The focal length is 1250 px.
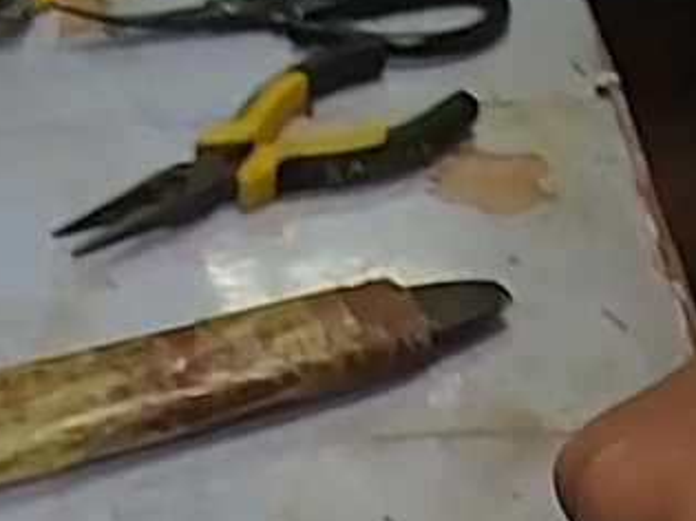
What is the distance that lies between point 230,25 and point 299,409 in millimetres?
229

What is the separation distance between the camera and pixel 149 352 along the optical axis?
0.364 metres

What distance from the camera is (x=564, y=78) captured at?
513mm

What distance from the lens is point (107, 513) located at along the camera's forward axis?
1.118 ft

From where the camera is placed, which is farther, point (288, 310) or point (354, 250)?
point (354, 250)

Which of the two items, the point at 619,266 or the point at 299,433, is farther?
the point at 619,266

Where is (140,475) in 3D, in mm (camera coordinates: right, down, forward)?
(-59, 61, 349)

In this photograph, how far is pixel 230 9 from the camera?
543 mm

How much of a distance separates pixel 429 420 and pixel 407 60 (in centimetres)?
19.7

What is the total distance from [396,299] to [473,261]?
0.139 feet

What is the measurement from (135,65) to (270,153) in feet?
0.376

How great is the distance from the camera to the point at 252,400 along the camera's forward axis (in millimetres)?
359

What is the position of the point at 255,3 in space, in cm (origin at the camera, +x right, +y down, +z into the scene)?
(-4.1, -11.1, 54.6)

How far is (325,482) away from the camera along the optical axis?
0.351 metres

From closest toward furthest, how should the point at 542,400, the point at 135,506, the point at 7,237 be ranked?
the point at 135,506, the point at 542,400, the point at 7,237

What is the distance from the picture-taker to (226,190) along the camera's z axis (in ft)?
1.445

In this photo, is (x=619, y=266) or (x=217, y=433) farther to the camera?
(x=619, y=266)

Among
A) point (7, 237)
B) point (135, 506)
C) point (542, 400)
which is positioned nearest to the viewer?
point (135, 506)

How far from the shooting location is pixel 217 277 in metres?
0.413

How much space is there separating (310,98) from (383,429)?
0.170m

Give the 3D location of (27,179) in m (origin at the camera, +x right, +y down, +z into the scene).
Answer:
(-0.119, -0.030, 0.457)

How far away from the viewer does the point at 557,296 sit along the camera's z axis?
0.409m

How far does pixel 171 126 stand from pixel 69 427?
17.5cm
